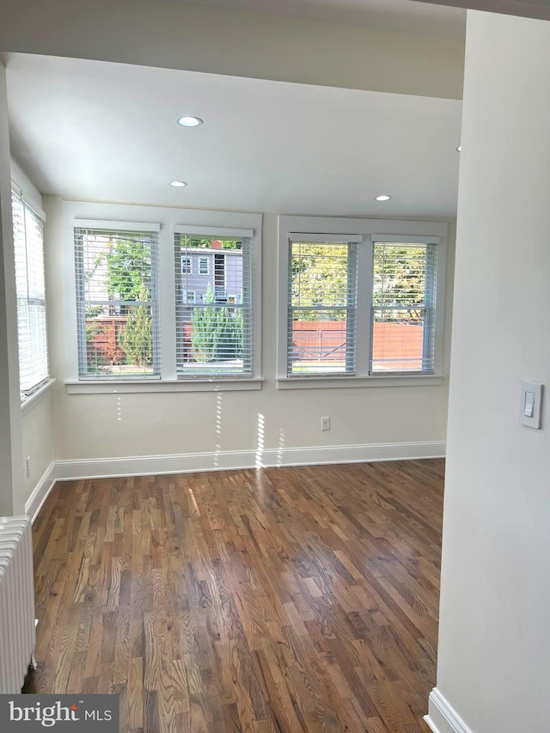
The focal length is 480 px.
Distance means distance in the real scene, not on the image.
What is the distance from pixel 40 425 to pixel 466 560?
321 centimetres

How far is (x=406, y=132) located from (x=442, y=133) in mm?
206

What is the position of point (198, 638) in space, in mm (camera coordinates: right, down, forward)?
(-338, 1195, 2098)

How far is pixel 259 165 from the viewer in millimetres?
3072

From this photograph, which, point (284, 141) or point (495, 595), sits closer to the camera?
point (495, 595)

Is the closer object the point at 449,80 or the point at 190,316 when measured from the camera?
the point at 449,80

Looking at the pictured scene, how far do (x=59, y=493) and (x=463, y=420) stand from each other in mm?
3364

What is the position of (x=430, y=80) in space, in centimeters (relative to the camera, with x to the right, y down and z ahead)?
(71, -130, 218)

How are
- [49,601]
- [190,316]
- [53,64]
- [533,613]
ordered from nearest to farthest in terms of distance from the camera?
[533,613] < [53,64] < [49,601] < [190,316]

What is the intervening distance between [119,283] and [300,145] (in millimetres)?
2130

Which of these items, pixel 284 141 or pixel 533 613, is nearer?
pixel 533 613

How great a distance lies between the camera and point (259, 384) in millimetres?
4473

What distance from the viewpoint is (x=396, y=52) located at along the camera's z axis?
215 cm

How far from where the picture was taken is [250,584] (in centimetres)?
254

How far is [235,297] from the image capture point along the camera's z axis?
440 cm

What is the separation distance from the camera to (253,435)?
451 centimetres

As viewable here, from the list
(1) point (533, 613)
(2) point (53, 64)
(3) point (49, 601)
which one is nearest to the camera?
(1) point (533, 613)

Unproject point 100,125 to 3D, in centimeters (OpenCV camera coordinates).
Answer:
(-89, -123, 244)

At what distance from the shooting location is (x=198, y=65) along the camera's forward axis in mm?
1932

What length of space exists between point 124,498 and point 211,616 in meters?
1.71

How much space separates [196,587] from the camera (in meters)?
2.51

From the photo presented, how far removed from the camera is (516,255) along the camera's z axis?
1304mm

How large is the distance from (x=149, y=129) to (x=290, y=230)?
2.08m
